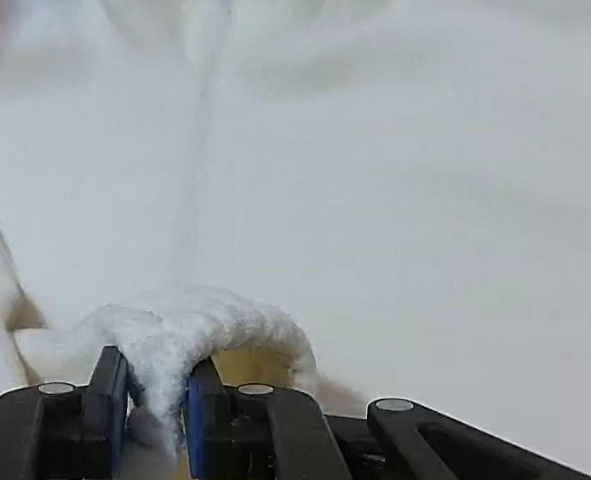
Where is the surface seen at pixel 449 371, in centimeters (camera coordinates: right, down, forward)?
(5.9, 4.8, 22.8)

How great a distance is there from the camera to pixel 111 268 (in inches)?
11.04

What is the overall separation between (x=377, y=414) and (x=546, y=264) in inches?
6.59

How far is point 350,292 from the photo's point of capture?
25.3 centimetres

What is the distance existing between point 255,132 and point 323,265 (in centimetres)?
7.9

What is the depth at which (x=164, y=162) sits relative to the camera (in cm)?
30.4

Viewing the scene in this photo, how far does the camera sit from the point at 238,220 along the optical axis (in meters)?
0.279

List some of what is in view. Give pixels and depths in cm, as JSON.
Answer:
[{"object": "cream fleece jacket", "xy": [449, 173], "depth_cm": 26.3}]

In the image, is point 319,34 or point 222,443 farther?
point 319,34

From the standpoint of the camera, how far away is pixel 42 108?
0.342 metres

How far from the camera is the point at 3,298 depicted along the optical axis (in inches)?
10.93

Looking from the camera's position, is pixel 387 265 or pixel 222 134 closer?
pixel 387 265

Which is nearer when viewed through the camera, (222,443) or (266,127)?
(222,443)

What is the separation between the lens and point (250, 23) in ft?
1.068

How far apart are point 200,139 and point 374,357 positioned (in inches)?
5.44

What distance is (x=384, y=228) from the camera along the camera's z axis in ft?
0.858

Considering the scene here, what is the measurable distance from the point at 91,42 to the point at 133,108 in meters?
0.063

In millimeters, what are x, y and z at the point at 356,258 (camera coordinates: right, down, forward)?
(25, 7, 259)
